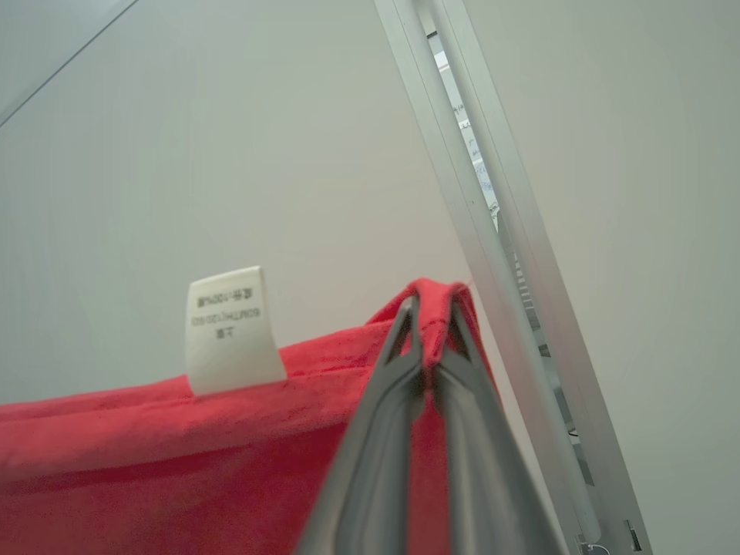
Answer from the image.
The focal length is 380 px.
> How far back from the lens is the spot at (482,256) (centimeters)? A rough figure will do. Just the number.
34
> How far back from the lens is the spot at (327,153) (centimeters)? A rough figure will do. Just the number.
39
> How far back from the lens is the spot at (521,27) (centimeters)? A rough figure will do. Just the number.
31
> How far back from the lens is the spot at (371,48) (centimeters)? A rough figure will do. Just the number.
36
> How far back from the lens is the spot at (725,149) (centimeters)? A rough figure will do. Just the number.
26
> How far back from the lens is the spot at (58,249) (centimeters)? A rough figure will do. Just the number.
53
